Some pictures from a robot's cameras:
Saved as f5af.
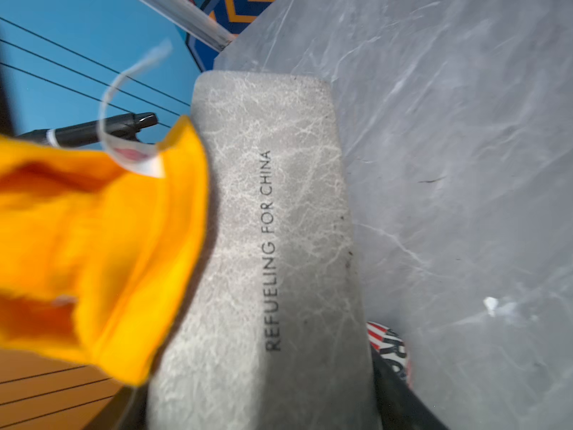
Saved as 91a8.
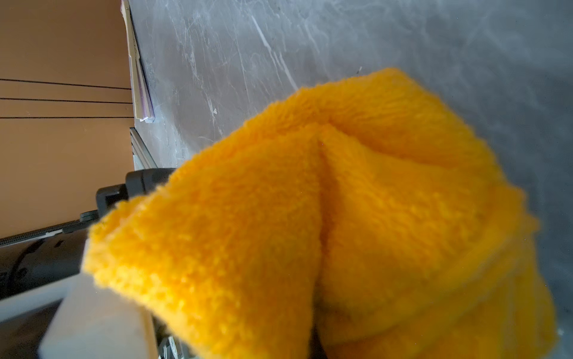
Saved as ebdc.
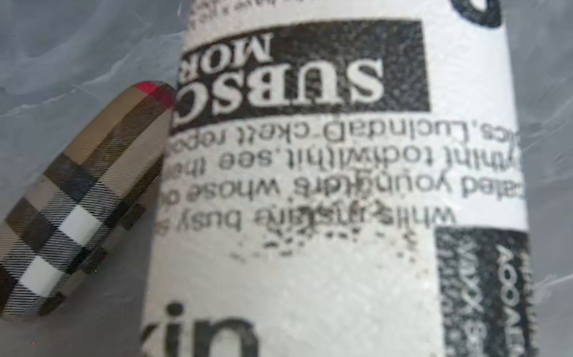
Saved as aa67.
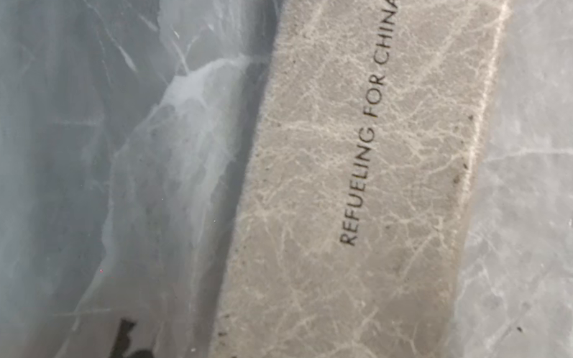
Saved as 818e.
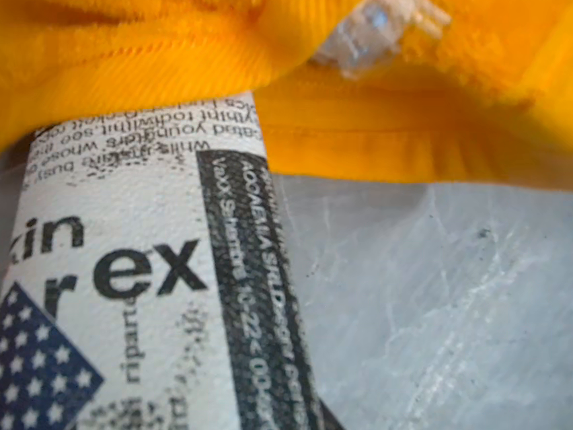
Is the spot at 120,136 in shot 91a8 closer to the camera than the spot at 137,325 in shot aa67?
no
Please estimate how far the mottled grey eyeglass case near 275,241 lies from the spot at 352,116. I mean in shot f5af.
about 28.2 centimeters
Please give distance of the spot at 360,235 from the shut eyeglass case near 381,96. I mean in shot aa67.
about 3.7 centimeters
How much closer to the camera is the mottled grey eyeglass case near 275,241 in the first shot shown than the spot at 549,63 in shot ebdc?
23.7 centimeters
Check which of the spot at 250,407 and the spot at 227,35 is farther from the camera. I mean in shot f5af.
the spot at 227,35
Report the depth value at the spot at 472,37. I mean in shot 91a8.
about 7.1 centimeters
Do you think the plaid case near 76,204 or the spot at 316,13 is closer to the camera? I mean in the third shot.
the spot at 316,13
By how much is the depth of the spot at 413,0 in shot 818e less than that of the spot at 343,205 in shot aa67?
4.9 centimeters
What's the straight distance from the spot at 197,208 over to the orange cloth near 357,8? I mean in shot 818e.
about 4.6 centimeters
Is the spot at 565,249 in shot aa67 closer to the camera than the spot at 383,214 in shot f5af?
yes
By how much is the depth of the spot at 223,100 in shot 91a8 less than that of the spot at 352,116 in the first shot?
12.4 centimeters
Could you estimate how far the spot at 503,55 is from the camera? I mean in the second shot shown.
about 6.7 centimeters
